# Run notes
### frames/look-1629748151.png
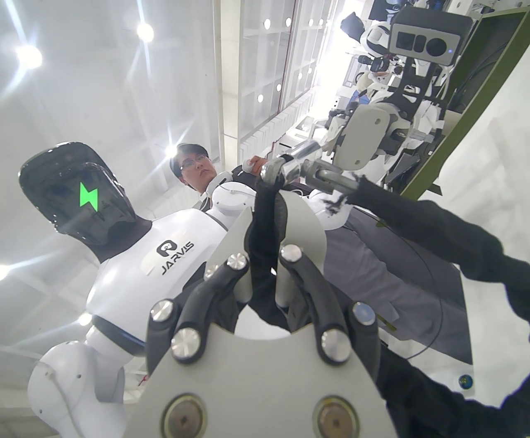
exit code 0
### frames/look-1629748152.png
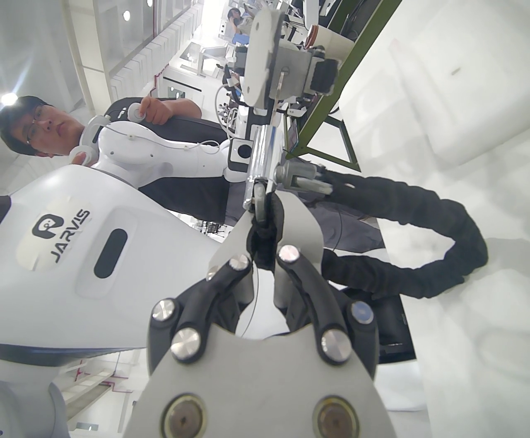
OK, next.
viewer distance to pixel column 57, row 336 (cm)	21
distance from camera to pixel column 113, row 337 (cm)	26
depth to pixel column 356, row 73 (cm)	49
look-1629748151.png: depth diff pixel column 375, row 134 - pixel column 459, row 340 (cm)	-41
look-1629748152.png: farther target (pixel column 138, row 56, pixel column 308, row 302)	pixel column 138, row 56
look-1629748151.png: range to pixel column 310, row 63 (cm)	652
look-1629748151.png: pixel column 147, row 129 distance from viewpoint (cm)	337
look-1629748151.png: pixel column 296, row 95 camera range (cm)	693
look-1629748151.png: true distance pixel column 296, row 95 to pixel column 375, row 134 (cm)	793
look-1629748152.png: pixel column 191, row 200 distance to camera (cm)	76
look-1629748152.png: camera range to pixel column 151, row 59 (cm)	489
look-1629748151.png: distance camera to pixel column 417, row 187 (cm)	64
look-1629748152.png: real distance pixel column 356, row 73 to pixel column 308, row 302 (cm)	61
